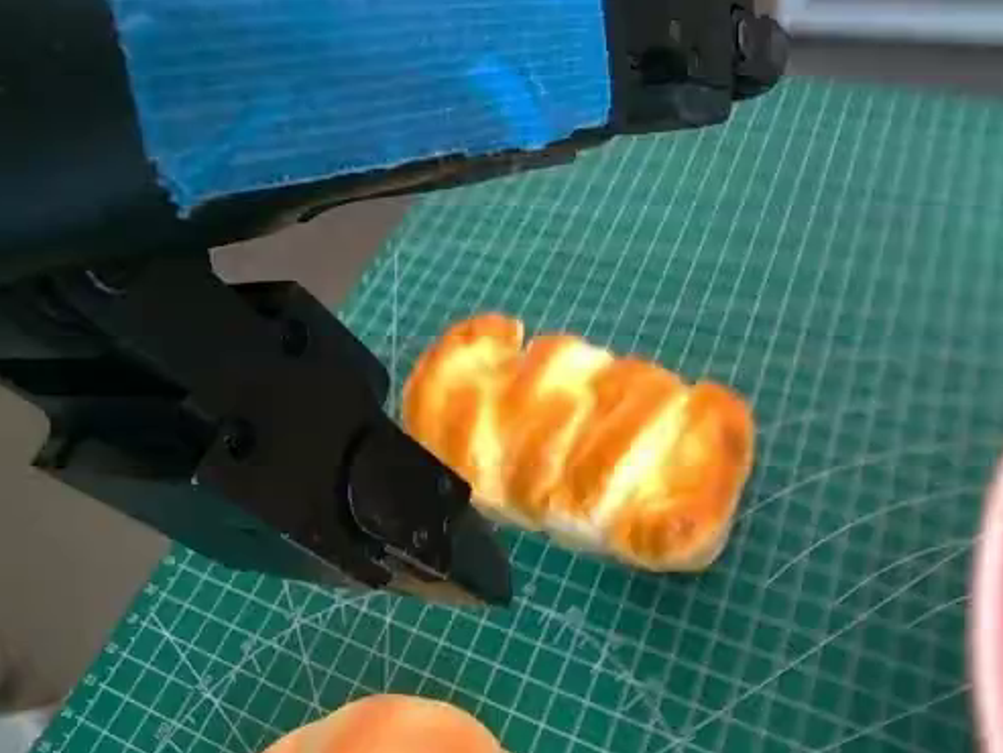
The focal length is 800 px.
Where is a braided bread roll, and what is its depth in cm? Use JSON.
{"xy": [584, 444], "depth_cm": 22.5}
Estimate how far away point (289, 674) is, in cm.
24.2
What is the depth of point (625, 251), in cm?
32.4
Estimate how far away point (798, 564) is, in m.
0.238
